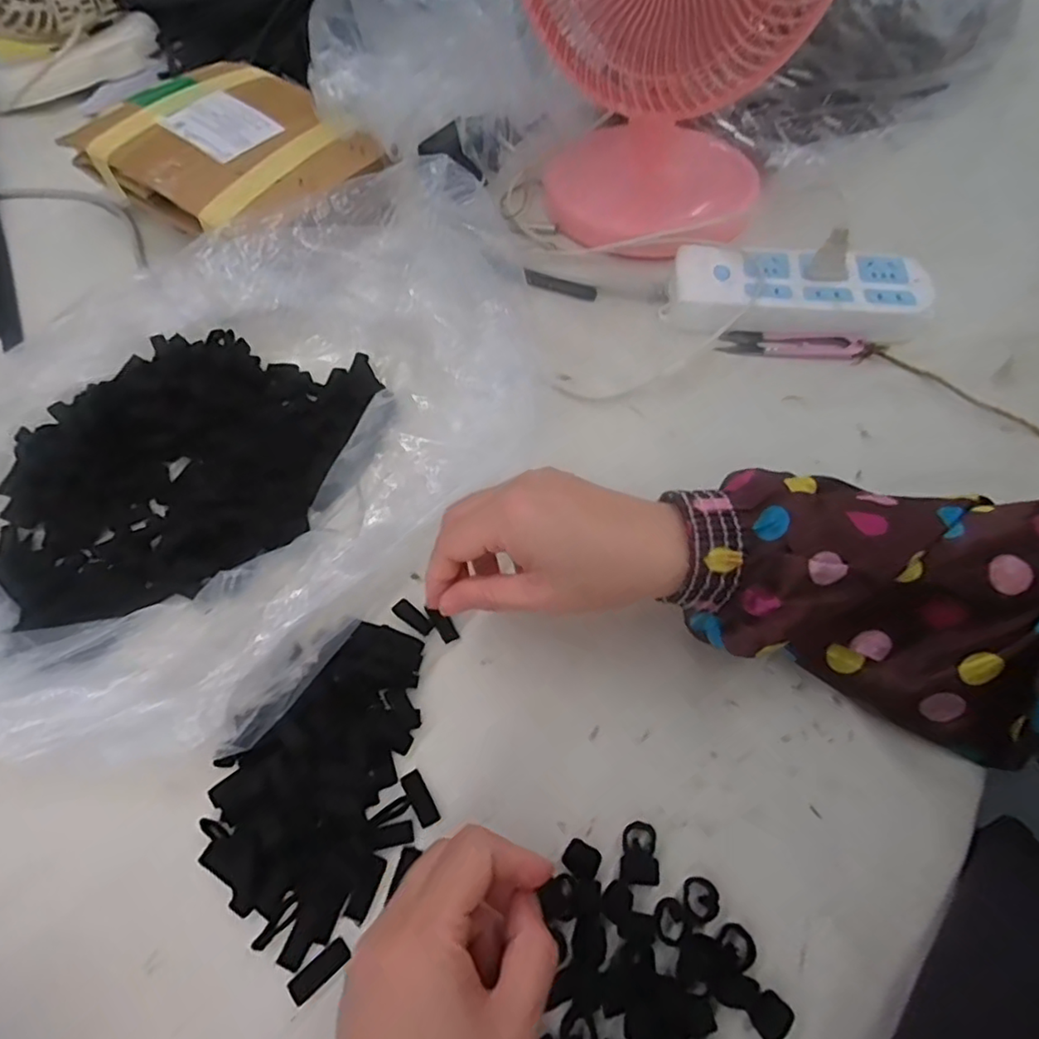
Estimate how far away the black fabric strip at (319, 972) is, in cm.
25.8
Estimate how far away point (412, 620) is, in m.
0.340
